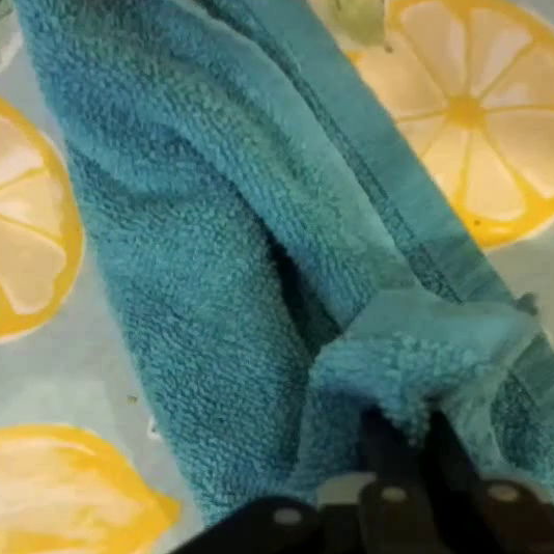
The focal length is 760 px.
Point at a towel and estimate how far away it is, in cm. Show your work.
Position in the image: (195, 229)
Edges: (138, 376), (429, 176)
Apparent span = √((429 − 138)² + (376 − 176)²) = 353 px
Physical span ≈ 10.1 cm
Depth = focal length × physical span / apparent span = 760 × 10.1 / 353 = 21.7 cm
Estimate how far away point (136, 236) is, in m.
0.20
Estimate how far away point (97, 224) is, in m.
0.21
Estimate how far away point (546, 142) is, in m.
0.22
